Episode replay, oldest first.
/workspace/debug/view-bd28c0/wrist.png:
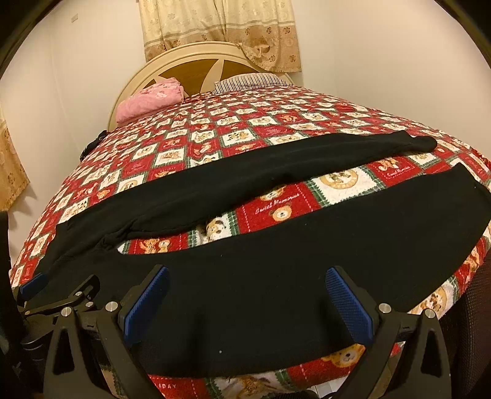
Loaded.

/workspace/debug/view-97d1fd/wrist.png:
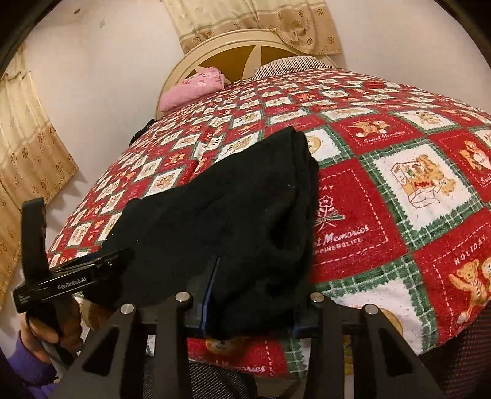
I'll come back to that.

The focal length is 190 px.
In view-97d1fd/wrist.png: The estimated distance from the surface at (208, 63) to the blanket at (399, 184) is 192.4 centimetres.
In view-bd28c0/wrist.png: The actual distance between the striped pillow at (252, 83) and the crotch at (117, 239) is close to 149.2 centimetres.
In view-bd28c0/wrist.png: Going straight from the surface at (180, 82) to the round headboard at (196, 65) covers 22.6 centimetres.
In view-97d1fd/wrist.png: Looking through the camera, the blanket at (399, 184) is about 10.8 centimetres away.
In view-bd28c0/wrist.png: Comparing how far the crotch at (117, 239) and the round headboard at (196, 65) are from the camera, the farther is the round headboard.
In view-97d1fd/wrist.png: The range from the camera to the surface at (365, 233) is 10.6 centimetres.
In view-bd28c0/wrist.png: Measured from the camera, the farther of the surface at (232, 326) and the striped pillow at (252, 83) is the striped pillow at (252, 83).
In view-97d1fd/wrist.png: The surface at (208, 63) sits 135.4 centimetres from the camera.
